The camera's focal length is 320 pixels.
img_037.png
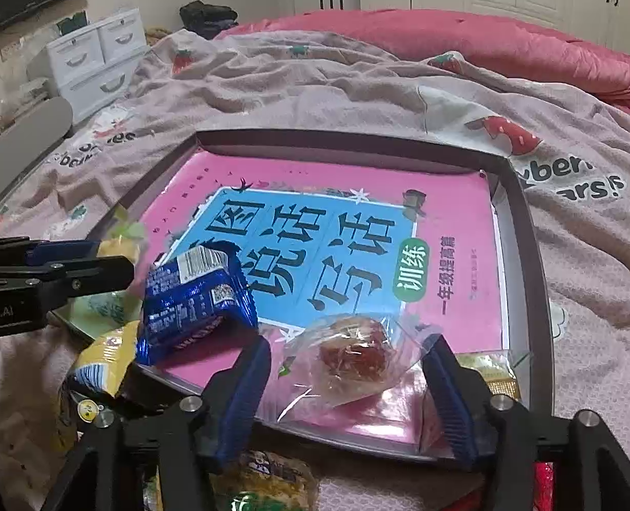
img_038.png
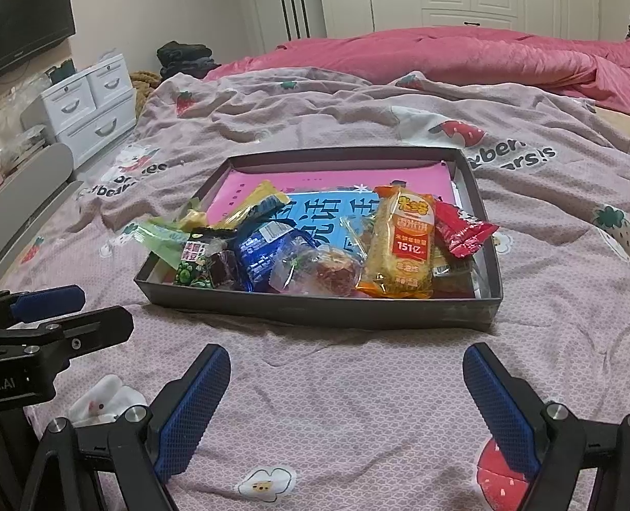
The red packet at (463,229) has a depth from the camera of 21 cm.
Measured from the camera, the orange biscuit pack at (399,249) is 21 cm away.
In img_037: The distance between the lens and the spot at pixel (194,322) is 15 cm.
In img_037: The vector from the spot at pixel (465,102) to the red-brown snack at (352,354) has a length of 30 cm.
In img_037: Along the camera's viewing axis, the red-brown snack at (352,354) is 12 cm out.
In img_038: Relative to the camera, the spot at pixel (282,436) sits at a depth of 17 cm.
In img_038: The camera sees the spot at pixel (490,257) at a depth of 21 cm.
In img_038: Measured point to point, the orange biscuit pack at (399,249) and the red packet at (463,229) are 5 cm apart.
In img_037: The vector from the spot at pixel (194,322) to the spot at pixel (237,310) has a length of 2 cm.
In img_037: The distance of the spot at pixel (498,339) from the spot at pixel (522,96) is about 36 cm.
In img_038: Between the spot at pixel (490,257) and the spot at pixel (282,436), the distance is 19 cm.
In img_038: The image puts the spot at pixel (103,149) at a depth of 123 cm.
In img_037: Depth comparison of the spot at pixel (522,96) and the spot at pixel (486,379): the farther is the spot at pixel (522,96).
